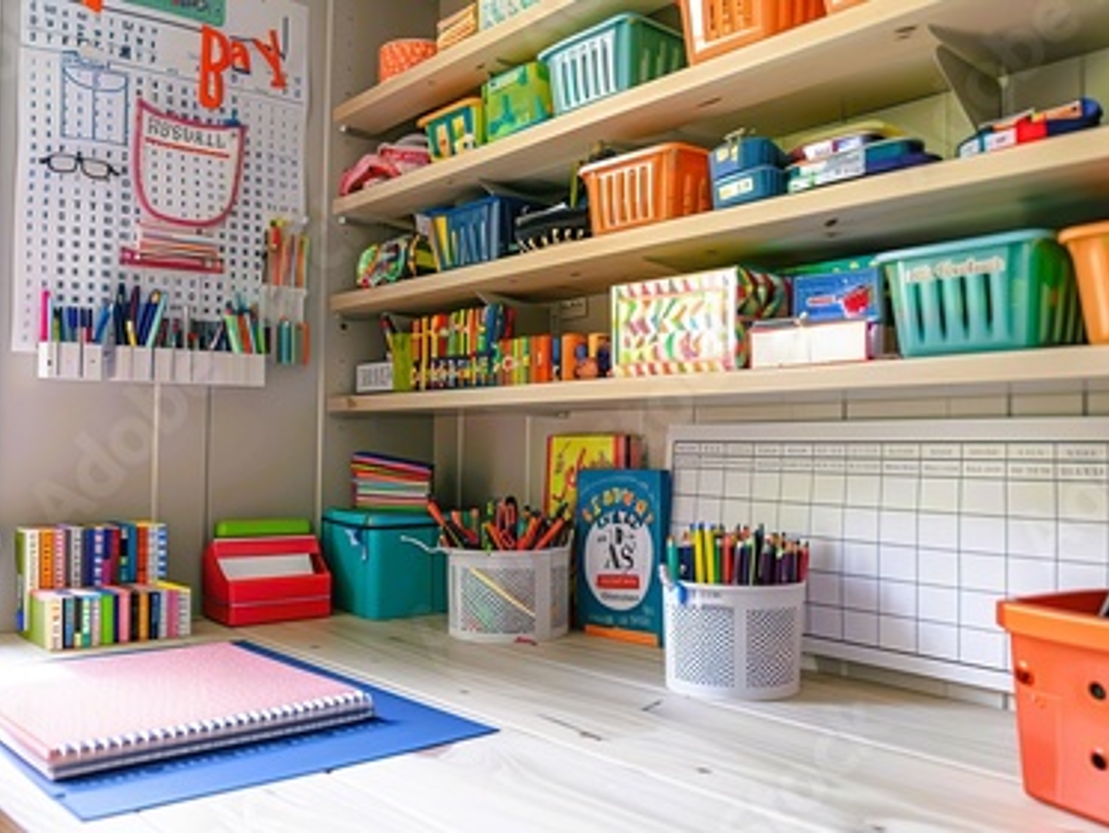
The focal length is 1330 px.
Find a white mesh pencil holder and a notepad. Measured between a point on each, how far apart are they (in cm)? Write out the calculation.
White mesh pencil holder: at (735, 641), depth ≈ 92.1 cm
Notepad: at (150, 706), depth ≈ 86.2 cm
Difference in the image plane ≈ 38.6 cm
Depth difference = 92.1 - 86.2 = 5.9 cm
Straight-line distance = sqrt(difference in the image plane^2 + depth difference^2) = sqrt(38.6^2 + 5.9^2) = 39.0 cm
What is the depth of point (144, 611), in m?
1.118
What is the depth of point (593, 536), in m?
1.168
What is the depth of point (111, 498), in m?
1.215
